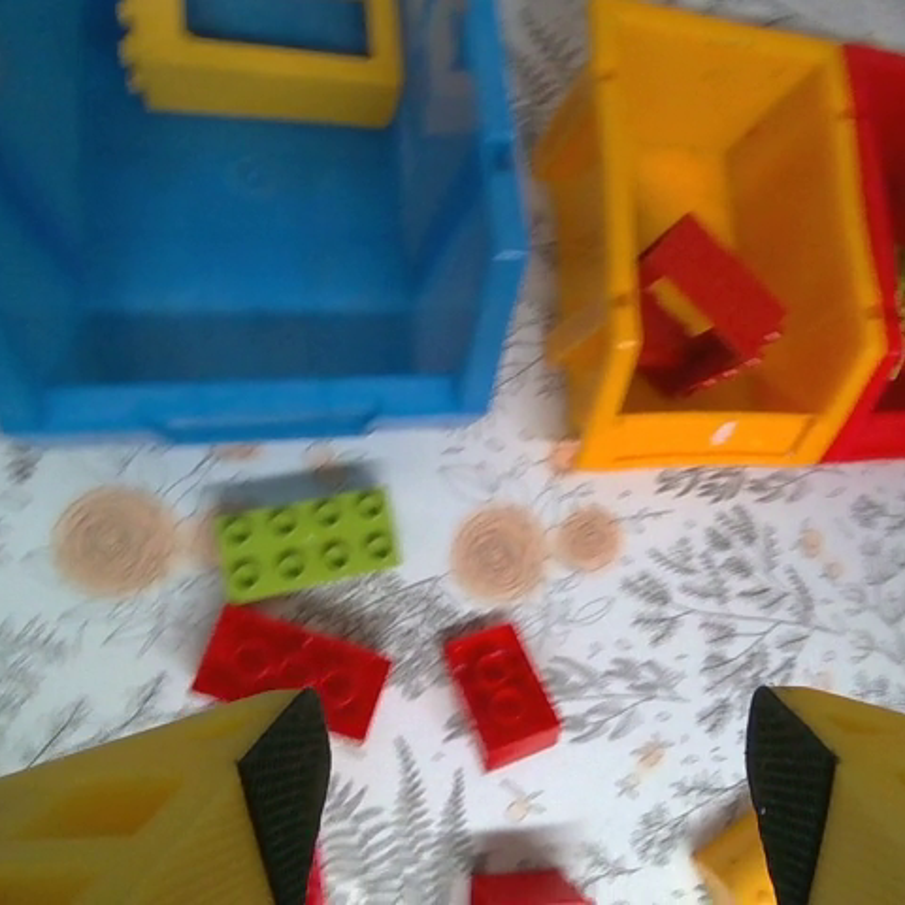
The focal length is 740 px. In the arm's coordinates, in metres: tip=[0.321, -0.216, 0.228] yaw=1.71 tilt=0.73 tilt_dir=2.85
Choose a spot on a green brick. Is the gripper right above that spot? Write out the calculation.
Green brick: at (304, 545)
Going straight down, the gripper lands at: (354, 645)
Offset right in the picture: about -0.019 m
Offset up in the picture: about 0.036 m
Picture right, in the arm's axes = (cos(yaw), sin(yaw)) = (cos(1.71), sin(1.71)) = (-0.139, 0.990)
Picture up, in the arm's axes = (-sin(yaw), cos(yaw)) = (-0.990, -0.139)
Move = offset right * picture right + offset up * picture up = -0.019 * (-0.139, 0.990) + 0.036 * (-0.990, -0.139) = (-0.033, -0.024) m
Goal = tip + move = (0.321, -0.216) + (-0.033, -0.024) = (0.288, -0.240) m
Length of the move = sqrt((-0.033)^2 + (-0.024)^2) = 0.041 m
Lined up (within 0.02 m)? 0.041 >= 0.02, so no
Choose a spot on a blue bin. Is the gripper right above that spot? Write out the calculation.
Blue bin: at (170, 278)
Going straight down, the gripper lands at: (354, 645)
Offset right in the picture: about -0.074 m
Offset up in the picture: about 0.141 m
Picture right, in the arm's axes = (cos(yaw), sin(yaw)) = (cos(1.71), sin(1.71)) = (-0.139, 0.990)
Picture up, in the arm's axes = (-sin(yaw), cos(yaw)) = (-0.990, -0.139)
Move = offset right * picture right + offset up * picture up = -0.074 * (-0.139, 0.990) + 0.141 * (-0.990, -0.139) = (-0.129, -0.093) m
Goal = tip + move = (0.321, -0.216) + (-0.129, -0.093) = (0.192, -0.309) m
Length of the move = sqrt((-0.129)^2 + (-0.093)^2) = 0.159 m
Lined up (within 0.02 m)? 0.159 >= 0.02, so no
